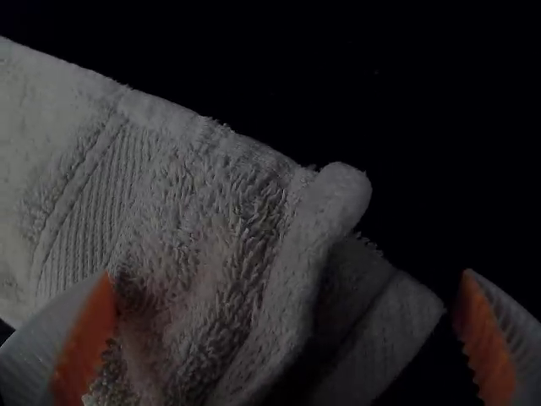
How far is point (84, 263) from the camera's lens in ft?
0.442

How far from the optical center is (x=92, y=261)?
5.29 inches

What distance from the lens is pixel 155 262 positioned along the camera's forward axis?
129mm

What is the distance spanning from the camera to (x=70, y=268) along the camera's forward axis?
135mm

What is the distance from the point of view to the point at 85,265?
13.4 cm

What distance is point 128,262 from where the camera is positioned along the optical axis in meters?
0.131

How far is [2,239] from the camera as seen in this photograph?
140 mm

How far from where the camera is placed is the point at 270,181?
12.4 cm
